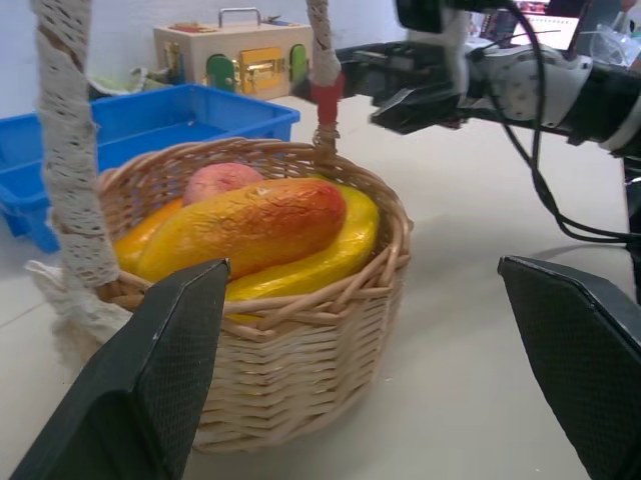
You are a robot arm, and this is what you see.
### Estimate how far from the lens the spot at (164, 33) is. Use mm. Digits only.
684

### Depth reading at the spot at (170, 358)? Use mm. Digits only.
66

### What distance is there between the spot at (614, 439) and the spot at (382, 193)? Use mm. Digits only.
222

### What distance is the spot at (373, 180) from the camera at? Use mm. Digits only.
285

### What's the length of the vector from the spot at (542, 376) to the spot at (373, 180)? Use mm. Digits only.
215

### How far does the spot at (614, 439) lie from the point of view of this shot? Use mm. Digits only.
63

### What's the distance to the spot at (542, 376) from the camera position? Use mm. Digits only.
83

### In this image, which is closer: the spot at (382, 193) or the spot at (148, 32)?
spot at (382, 193)

